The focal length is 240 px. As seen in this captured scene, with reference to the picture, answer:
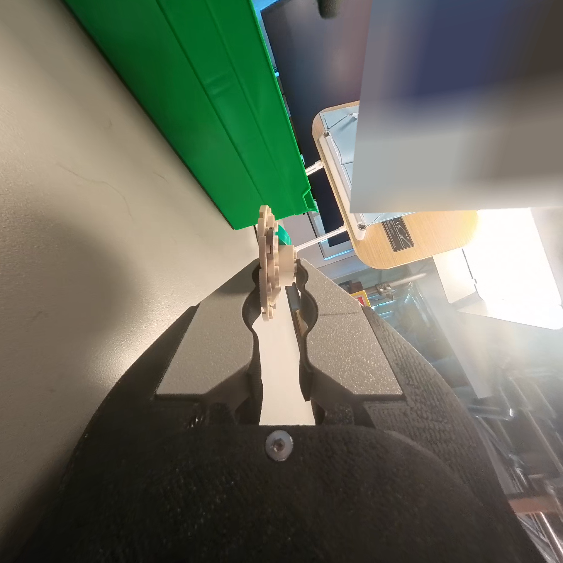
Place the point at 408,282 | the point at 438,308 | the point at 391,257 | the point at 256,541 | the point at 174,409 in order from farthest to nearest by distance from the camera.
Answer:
the point at 438,308, the point at 408,282, the point at 391,257, the point at 174,409, the point at 256,541

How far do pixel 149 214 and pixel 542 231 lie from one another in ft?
1.667

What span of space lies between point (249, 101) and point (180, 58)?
1.95 inches

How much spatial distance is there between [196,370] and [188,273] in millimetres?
114

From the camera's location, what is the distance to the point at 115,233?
4.75 inches

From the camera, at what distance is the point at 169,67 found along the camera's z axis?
0.161 meters

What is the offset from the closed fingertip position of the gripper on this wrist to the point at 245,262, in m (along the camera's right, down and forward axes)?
(-0.044, -0.011, 0.143)

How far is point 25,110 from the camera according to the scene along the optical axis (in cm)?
9.7

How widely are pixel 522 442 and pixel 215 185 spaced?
5.656 meters

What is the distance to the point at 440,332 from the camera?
4797 mm

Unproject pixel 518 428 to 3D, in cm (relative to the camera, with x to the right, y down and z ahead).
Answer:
(365.3, 226.9, 364.4)

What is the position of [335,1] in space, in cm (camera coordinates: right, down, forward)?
(4.2, -22.1, 18.6)

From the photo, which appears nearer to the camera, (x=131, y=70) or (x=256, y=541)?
(x=256, y=541)

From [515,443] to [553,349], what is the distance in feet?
6.945

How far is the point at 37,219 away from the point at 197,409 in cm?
9.4

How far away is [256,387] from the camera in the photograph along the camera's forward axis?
7.7cm

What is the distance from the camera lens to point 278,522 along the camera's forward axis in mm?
40

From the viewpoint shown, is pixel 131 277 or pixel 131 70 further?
pixel 131 70

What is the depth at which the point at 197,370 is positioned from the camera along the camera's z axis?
70mm

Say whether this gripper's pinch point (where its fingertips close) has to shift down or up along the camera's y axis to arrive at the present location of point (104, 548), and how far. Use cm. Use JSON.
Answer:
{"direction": "down", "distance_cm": 5.7}

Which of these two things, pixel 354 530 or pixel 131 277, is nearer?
pixel 354 530

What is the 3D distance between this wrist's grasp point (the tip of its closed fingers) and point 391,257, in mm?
319

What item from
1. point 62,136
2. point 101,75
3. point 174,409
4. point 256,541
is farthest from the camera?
point 101,75

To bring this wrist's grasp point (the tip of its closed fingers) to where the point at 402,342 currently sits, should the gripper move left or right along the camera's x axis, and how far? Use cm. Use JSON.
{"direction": "right", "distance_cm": 4.1}

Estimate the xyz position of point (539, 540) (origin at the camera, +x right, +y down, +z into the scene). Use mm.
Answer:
(3878, 3892, 3548)

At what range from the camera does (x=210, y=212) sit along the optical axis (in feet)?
0.794

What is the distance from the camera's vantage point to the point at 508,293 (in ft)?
1.675
